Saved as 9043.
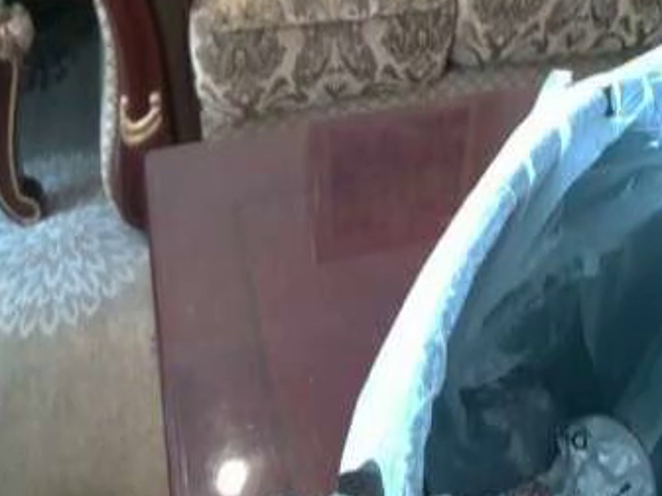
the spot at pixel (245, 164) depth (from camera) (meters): 0.84
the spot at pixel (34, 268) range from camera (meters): 1.38
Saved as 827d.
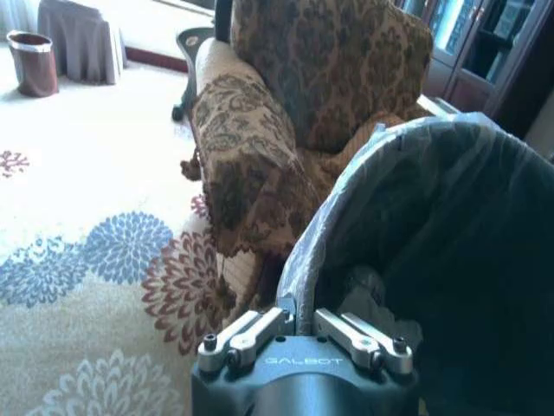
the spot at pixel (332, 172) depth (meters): 1.18
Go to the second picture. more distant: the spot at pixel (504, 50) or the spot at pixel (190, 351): spot at pixel (504, 50)
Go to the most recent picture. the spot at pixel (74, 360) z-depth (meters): 0.93
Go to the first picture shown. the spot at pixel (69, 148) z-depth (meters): 1.55
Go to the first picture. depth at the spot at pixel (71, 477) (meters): 1.14
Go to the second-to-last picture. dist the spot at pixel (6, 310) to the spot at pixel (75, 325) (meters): 0.15
